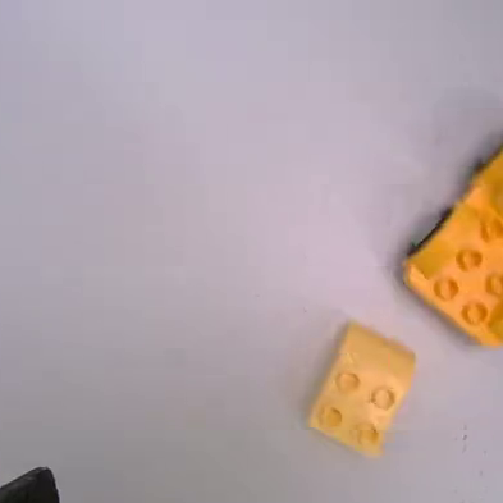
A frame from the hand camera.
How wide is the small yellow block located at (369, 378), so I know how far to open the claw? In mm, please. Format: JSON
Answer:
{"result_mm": 31}
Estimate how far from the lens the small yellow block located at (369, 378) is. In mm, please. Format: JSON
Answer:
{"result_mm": 205}
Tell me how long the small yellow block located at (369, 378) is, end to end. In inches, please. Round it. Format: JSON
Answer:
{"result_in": 2}
